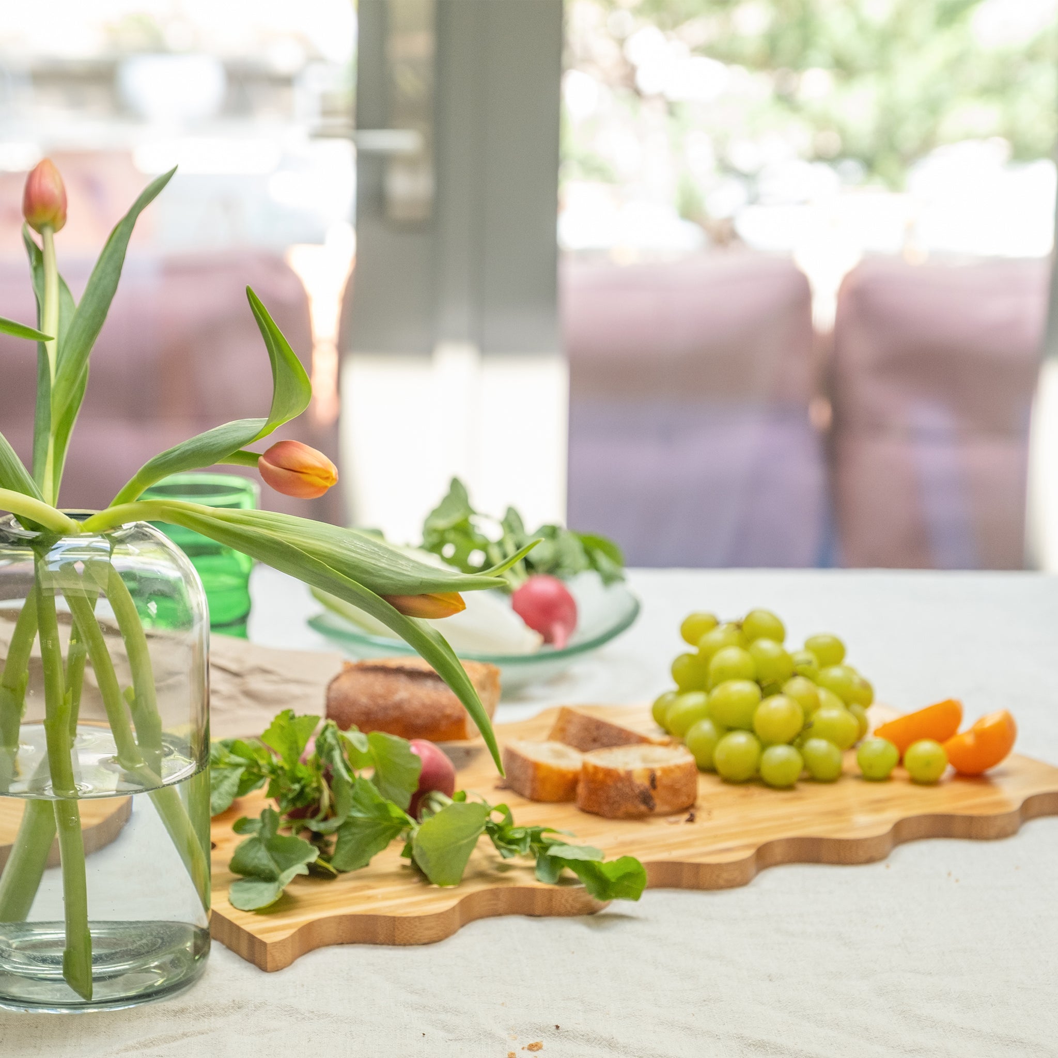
Prompt: Report the point-to-point distance between the sliced baguette seen at (637,781) and the crusty bread loaf seen at (407,699).
Response: 15.1 cm

Prompt: Report the point-to-point distance between the green glass tumbler seen at (209,553) and the glass plate seen at (512,666).
Response: 21.0 cm

Prompt: Report the point-to-point distance between the red radish seen at (431,773) and the green leafy sprig seen at (375,813).
Response: 7.1 cm

